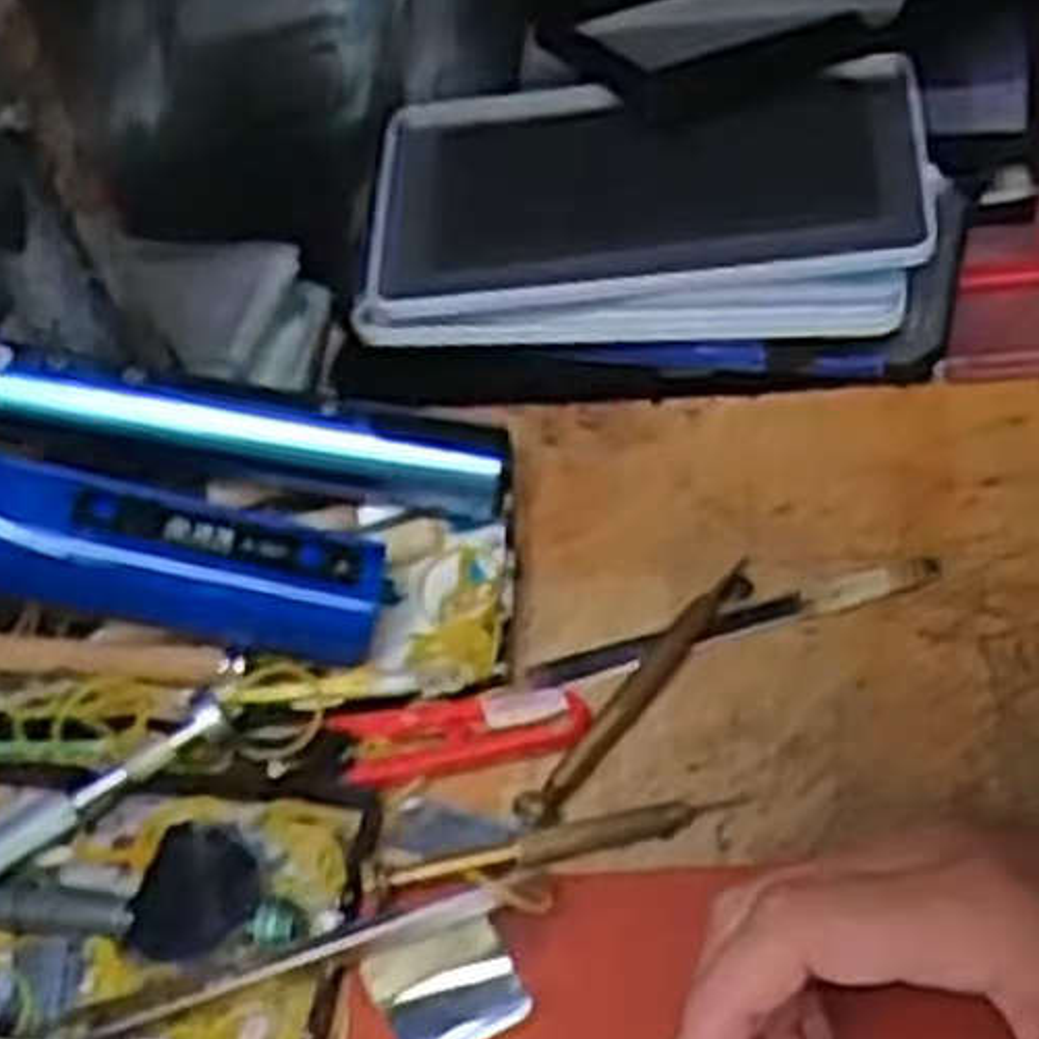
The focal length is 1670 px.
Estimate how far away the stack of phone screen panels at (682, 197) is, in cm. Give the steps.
Edge pixels: (374, 212), (940, 197)
Physical size parallel to the image plane ≈ 18.9 cm
Size in pixels = √((940 − 374)² + (212 − 197)²) = 566 px
Distance from the camera = focal length × physical size ÷ size in pixels = 1670 × 18.9 ÷ 566 = 55.8 cm
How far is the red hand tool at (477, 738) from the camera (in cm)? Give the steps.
Edge pixels: (352, 753), (592, 716)
Physical size parallel to the image plane ≈ 7.0 cm
Size in pixels = √((592 − 352)² + (753 − 716)²) = 243 px
Distance from the camera = focal length × physical size ÷ size in pixels = 1670 × 7.0 ÷ 243 = 48.1 cm
